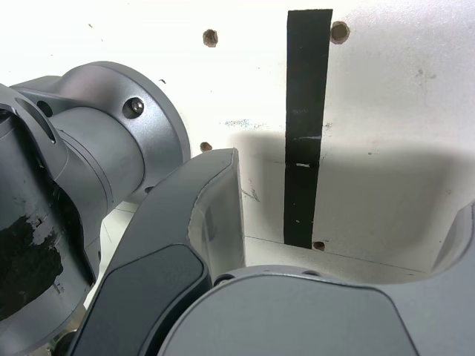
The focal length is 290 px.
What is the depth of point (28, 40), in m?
0.192
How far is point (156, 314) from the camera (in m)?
0.060
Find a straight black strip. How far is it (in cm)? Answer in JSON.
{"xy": [307, 25], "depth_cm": 13.4}
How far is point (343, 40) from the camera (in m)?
0.132
